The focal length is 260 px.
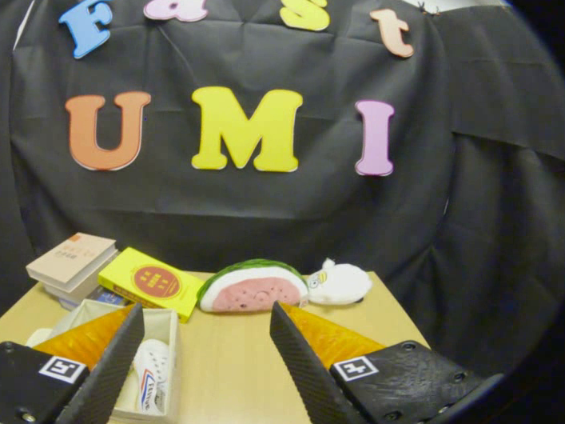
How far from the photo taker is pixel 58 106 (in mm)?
583

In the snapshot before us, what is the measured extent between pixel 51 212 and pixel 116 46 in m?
0.77

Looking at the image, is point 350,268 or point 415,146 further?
point 415,146

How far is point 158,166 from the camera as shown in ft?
2.45

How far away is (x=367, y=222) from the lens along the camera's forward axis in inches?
36.77

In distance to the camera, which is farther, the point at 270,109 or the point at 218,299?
the point at 270,109

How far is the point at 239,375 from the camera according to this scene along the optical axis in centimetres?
41.8

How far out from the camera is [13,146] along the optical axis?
1.748 feet

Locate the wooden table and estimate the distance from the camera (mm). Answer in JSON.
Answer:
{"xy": [238, 383], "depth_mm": 394}

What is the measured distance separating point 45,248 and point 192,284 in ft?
2.35

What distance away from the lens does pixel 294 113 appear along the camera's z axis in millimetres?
757

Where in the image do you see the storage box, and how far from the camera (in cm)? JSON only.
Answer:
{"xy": [172, 367], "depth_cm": 28.2}

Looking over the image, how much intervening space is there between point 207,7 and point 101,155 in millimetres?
714

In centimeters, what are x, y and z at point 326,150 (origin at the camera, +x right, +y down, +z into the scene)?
(15.1, -22.2, 81.4)

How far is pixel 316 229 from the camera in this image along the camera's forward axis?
2.983 feet

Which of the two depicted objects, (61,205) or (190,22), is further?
(61,205)

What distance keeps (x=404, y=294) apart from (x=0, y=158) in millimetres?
1864

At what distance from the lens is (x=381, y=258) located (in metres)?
1.00

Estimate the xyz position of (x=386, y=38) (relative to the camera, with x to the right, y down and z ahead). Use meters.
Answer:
(0.458, -0.704, 0.681)
